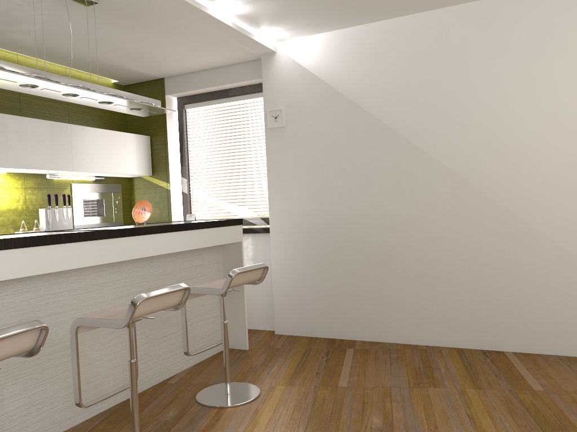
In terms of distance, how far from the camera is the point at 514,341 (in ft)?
12.7

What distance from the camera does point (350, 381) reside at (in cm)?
343

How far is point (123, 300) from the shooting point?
3.30 meters

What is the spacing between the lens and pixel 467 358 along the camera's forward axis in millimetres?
3796

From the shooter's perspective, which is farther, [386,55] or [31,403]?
[386,55]

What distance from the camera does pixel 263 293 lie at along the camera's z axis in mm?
4958

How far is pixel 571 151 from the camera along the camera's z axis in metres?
3.66

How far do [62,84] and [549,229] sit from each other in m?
3.48

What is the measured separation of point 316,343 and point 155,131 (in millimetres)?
2877

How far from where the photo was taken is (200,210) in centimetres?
548

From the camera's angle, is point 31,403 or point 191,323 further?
point 191,323

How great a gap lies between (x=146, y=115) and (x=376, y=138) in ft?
6.25

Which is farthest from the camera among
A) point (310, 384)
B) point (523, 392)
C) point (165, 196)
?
point (165, 196)

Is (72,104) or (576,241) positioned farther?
(72,104)

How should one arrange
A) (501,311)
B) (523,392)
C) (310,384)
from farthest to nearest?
(501,311) > (310,384) > (523,392)

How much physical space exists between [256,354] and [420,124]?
2.34 metres

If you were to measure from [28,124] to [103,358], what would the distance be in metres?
2.18

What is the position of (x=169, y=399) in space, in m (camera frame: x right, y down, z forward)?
(-0.77, 1.20, 3.26)

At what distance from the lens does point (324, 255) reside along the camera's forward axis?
14.9 feet

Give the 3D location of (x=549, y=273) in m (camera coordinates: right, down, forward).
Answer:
(1.96, 0.43, 3.75)

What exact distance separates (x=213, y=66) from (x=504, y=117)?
9.15ft

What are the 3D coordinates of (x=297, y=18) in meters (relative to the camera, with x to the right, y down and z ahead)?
(0.07, -1.62, 4.09)

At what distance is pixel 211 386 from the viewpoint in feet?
11.2
